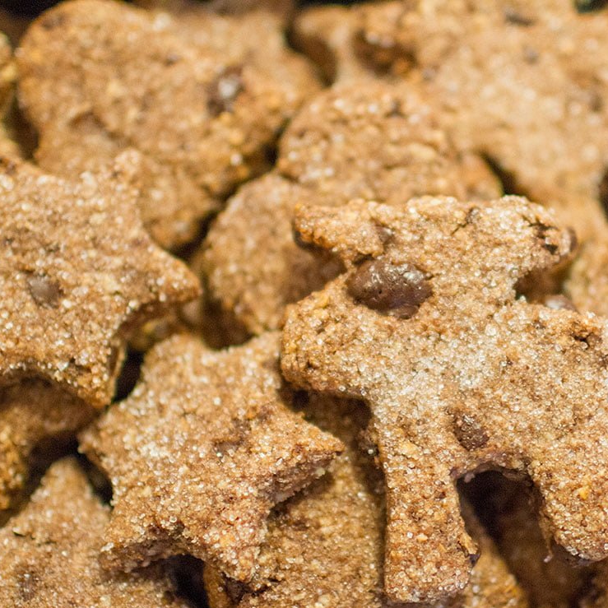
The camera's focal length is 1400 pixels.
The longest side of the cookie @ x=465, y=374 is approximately 60 mm.
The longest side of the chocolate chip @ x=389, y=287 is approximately 12 mm.
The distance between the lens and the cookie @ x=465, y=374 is 203 mm.
